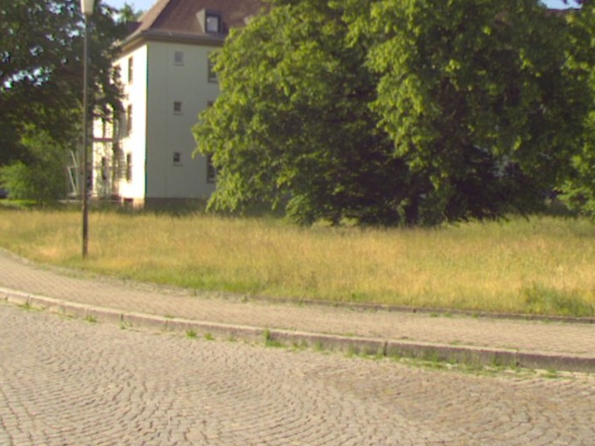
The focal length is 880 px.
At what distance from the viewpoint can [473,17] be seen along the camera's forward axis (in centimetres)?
2893

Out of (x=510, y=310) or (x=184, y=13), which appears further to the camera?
(x=184, y=13)

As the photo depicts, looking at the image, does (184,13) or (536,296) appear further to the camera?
(184,13)

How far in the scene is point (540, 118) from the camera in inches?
1074

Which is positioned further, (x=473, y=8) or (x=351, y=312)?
(x=473, y=8)

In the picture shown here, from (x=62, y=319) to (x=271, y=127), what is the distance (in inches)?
551

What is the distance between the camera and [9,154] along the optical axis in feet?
171

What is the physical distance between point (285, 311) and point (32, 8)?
142ft

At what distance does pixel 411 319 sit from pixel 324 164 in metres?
20.0

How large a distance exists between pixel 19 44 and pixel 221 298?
3930cm

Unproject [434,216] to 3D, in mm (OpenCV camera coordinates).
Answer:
(4490, -237, 28667)

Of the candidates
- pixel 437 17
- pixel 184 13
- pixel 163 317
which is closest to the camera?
pixel 163 317

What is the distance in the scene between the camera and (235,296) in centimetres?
1227

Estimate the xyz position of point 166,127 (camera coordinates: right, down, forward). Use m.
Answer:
(-9.07, -6.44, 60.68)

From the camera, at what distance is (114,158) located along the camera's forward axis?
223 ft

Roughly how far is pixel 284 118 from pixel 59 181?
46197 mm

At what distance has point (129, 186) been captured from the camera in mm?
64252

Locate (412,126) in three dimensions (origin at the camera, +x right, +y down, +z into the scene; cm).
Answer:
(318, -259, 2411)

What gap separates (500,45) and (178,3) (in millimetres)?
45021

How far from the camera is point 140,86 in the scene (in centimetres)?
6118

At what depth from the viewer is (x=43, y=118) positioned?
5317 centimetres

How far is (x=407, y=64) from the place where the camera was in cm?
2397

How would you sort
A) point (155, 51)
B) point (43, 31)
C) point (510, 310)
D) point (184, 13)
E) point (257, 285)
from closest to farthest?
1. point (510, 310)
2. point (257, 285)
3. point (43, 31)
4. point (155, 51)
5. point (184, 13)
